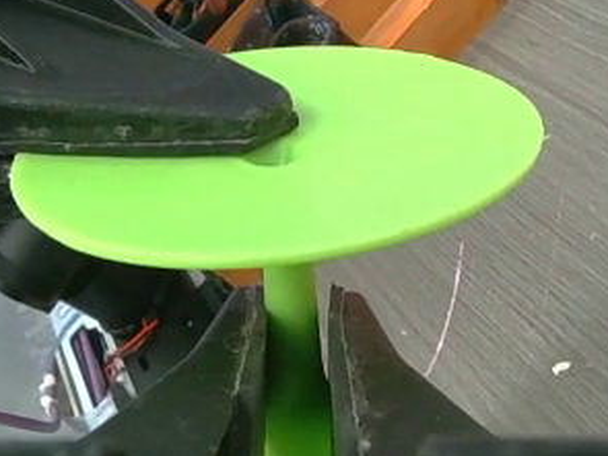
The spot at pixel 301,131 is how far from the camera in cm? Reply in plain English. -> About 12.3 cm from the camera.
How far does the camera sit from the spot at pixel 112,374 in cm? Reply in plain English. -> Looks like 57.7 cm.
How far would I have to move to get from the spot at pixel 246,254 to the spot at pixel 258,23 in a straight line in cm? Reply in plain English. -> That's roughly 47.4 cm.
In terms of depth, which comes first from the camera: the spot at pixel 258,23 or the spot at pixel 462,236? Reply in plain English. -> Closer: the spot at pixel 462,236
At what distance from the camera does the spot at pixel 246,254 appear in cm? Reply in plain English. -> Maybe 9.6 cm.
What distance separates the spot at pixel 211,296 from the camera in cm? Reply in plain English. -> I'd estimate 54.7 cm.
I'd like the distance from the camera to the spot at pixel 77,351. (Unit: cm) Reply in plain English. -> I'd estimate 60.9 cm.
